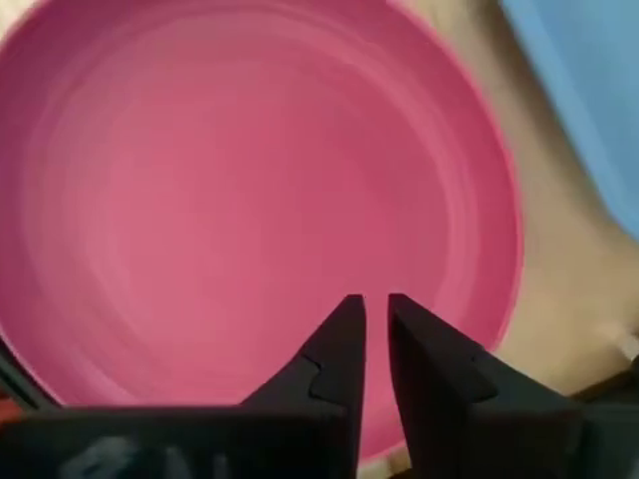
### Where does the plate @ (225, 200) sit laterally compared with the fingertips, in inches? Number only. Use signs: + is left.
2.9

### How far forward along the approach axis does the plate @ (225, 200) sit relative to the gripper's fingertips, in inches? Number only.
5.0

